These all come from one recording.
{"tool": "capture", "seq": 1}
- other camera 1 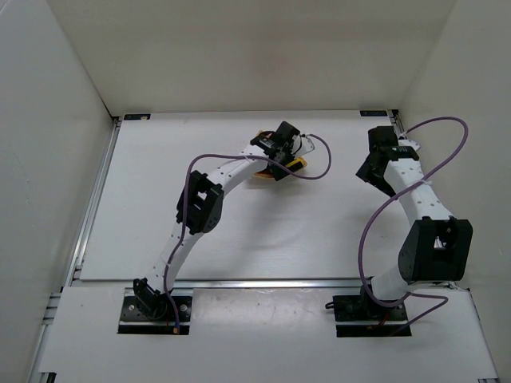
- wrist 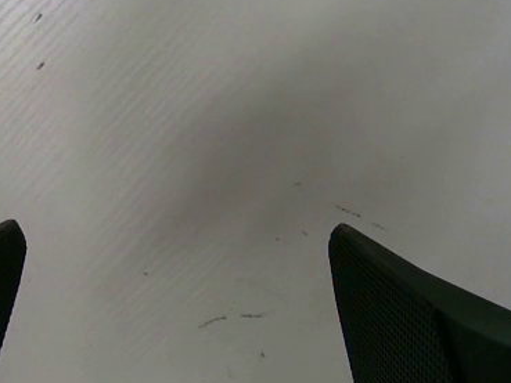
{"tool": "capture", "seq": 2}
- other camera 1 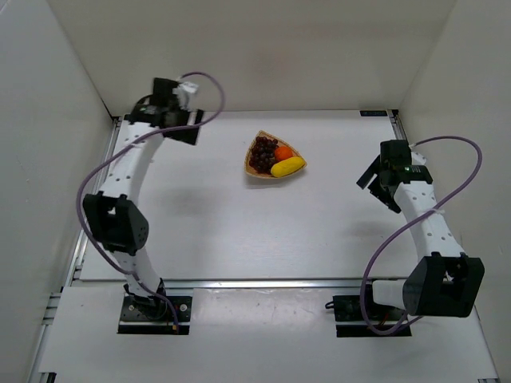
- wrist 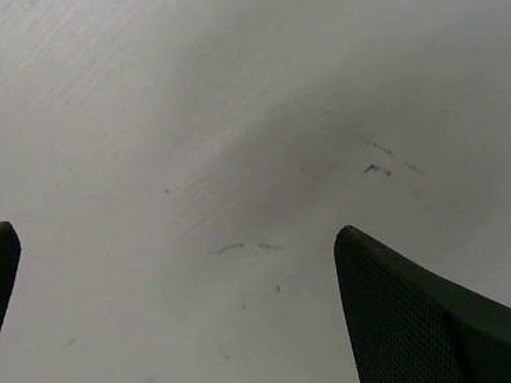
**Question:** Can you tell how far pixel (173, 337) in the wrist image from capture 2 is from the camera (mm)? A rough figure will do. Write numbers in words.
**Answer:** Three hundred sixteen millimetres

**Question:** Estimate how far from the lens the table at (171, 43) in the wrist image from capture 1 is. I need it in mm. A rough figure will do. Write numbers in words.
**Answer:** Two hundred fifty-two millimetres

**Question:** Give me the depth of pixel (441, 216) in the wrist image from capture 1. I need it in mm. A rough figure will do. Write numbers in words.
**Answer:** Three hundred five millimetres

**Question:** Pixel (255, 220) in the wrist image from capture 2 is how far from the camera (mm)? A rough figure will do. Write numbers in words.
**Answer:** Two hundred ninety-three millimetres

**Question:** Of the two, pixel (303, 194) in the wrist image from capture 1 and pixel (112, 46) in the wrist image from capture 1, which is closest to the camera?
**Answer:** Pixel (112, 46) in the wrist image from capture 1

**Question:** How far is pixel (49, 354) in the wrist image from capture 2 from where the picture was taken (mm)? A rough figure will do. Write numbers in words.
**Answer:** Three hundred twenty millimetres

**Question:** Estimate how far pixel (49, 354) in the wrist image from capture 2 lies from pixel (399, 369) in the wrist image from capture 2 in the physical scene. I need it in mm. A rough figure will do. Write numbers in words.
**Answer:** Two hundred sixty-nine millimetres

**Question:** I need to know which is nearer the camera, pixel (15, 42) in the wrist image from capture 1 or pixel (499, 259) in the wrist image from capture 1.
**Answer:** Pixel (15, 42) in the wrist image from capture 1

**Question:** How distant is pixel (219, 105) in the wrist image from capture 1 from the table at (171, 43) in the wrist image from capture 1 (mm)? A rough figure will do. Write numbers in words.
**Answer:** Thirty-eight millimetres

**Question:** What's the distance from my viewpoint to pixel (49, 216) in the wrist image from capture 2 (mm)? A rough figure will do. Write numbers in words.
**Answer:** Two hundred ninety-one millimetres

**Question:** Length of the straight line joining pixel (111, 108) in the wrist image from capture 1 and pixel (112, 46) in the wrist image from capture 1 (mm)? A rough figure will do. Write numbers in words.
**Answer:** Twenty-nine millimetres

